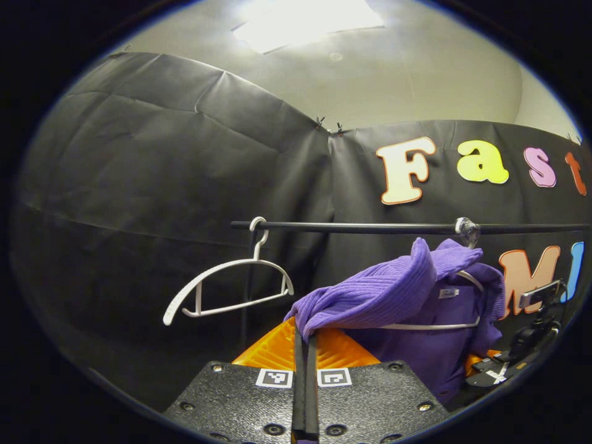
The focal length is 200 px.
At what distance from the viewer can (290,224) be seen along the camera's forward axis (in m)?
0.322

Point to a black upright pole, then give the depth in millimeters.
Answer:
[245,309], 322 millimeters

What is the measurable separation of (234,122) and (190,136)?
0.175 m

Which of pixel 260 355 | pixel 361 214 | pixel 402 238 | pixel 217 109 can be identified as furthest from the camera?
pixel 361 214

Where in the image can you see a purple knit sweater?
[405, 296]

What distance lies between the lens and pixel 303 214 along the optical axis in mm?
719

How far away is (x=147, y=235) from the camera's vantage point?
0.317 m

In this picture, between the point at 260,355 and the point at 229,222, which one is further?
the point at 229,222

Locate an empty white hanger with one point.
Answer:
[229, 287]

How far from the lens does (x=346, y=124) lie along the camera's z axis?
1067 mm

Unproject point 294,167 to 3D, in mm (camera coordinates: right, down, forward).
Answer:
(-8, -238, 731)

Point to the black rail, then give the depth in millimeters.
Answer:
(356, 227), 276 millimeters

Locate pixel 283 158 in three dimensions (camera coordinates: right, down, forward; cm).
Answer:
(-4.8, -26.7, 69.1)

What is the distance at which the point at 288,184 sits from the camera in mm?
686

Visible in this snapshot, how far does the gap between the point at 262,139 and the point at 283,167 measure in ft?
0.456

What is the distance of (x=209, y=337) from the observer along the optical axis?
423mm

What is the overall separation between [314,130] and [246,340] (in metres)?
1.006

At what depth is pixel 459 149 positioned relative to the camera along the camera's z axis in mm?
527

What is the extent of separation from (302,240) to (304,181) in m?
0.265

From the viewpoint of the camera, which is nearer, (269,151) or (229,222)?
(229,222)

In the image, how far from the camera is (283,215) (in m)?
0.642
